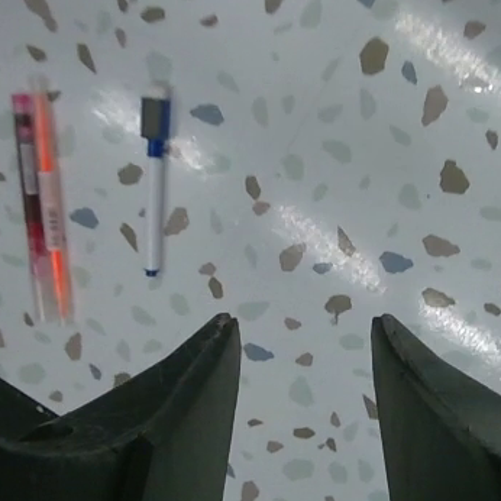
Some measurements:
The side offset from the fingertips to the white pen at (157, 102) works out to eight centimetres left.
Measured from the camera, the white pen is thirty-one centimetres away.
